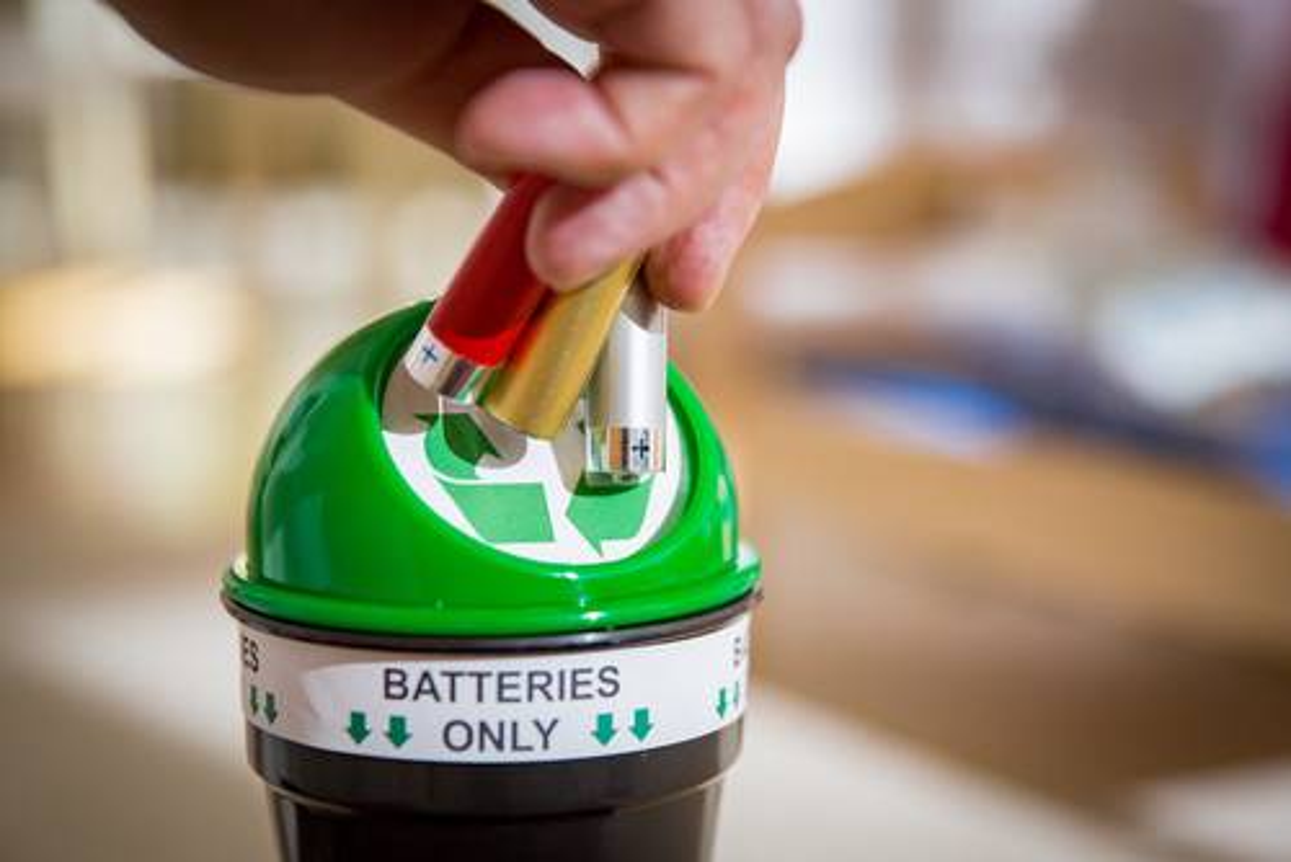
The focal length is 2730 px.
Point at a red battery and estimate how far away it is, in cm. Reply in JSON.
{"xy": [481, 303], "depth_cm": 47.3}
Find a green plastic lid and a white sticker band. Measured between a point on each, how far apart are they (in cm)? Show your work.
Green plastic lid: pixel (473, 517), depth ≈ 49.1 cm
White sticker band: pixel (494, 698), depth ≈ 48.3 cm
Gap across the image ≈ 3.2 cm
Depth gap = 49.1 - 48.3 = 0.8 cm
Distance = √(gap across the image² + depth gap²) = √(3.2² + 0.8²) = 3.3 cm
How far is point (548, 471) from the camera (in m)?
0.498
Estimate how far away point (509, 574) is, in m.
0.484
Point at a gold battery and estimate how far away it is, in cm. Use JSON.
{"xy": [559, 354], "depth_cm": 47.5}
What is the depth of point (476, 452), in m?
0.499
